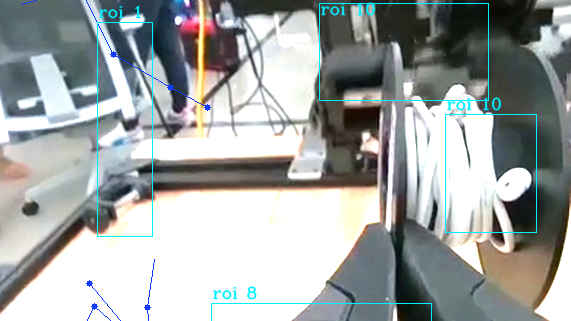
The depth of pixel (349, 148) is 27.7 inches.
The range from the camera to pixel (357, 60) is 10.7 inches.
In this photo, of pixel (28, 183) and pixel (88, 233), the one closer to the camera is pixel (88, 233).
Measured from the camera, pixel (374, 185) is 27.8 inches away.
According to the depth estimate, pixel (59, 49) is 83.6 inches from the camera.
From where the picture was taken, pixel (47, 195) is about 99.5 inches away.
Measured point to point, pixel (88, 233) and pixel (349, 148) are 15.4 inches apart.
